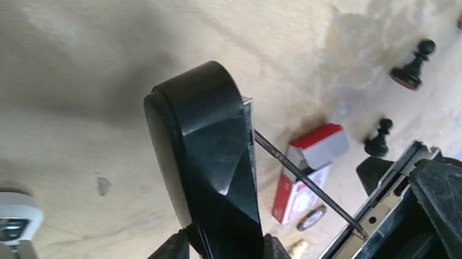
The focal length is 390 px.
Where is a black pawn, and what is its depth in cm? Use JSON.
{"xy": [406, 74], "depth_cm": 26.2}
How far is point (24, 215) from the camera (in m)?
0.150
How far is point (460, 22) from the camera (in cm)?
27.1
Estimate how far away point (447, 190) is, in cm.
18.8
